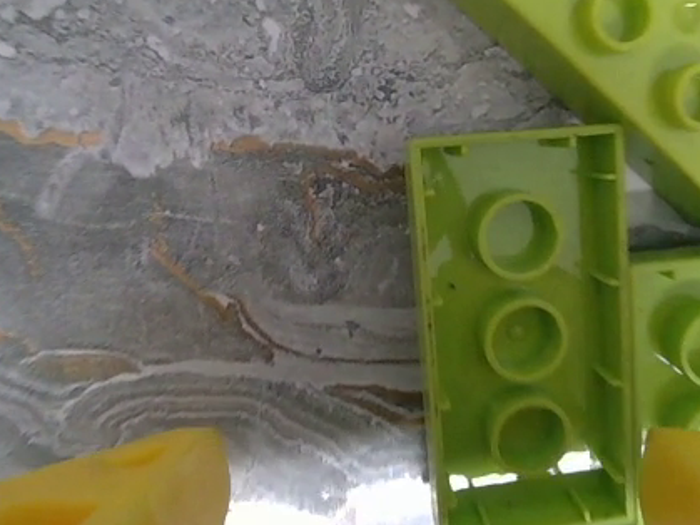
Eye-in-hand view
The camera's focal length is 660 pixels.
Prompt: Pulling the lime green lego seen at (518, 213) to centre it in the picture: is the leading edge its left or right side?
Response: left

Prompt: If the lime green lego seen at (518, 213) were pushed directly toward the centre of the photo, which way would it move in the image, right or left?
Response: left

